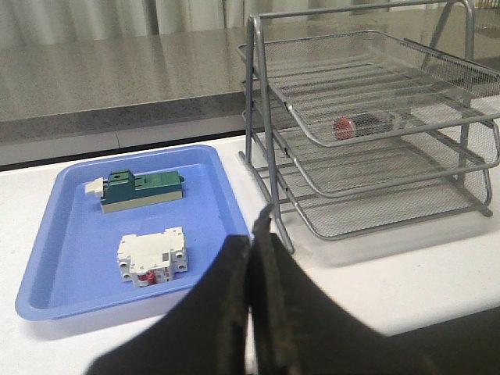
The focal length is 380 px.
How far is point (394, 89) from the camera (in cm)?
58.2
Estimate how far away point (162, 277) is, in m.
0.43
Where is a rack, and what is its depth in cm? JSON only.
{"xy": [372, 148], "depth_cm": 67.2}
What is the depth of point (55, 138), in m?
0.70
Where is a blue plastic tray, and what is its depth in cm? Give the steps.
Pixel: (72, 277)
Opposite edges: (33, 249), (236, 202)
Size in the image = √((236 - 33)² + (249 - 202)²) = 208 px
True size ≈ 26.1 cm
Distance = focal length × true size / size in the image = 380 × 26.1 / 208 = 47.7 cm
